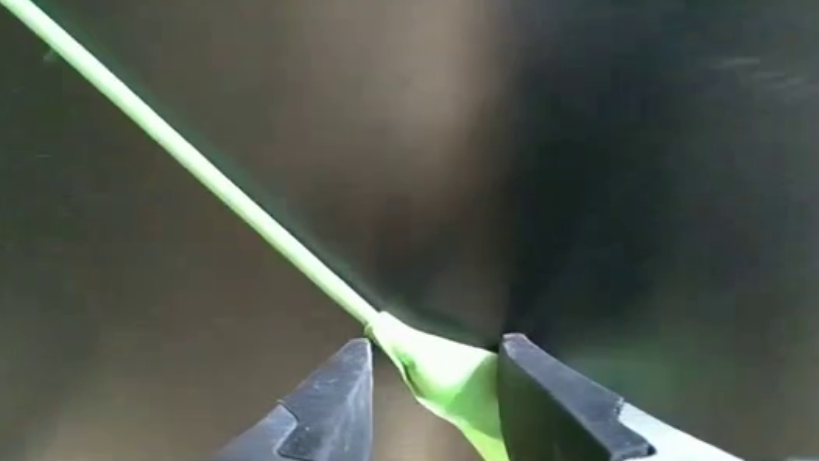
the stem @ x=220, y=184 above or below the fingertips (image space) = Above
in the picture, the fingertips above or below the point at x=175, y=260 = Below
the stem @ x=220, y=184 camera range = 10.4 cm
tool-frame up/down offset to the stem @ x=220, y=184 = Up: 3.7 cm
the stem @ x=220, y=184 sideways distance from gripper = Left: 4.7 cm
